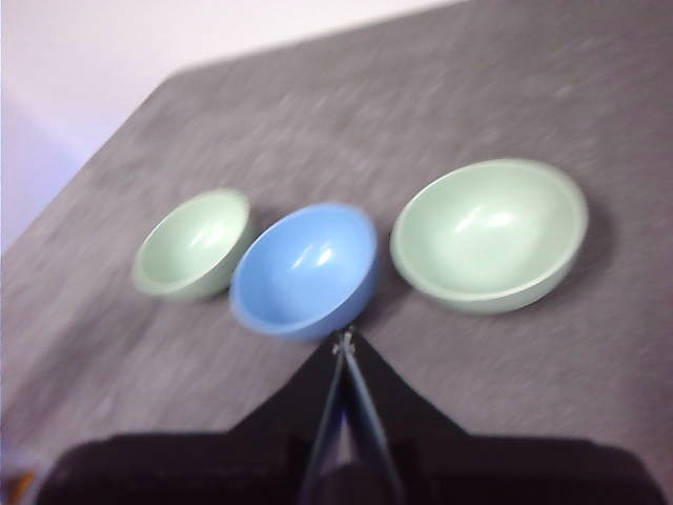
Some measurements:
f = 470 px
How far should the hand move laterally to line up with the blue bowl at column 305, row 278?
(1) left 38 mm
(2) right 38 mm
1
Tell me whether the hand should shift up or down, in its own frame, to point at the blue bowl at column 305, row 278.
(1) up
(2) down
2
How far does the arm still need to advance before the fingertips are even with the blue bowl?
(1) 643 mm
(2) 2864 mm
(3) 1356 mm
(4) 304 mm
4
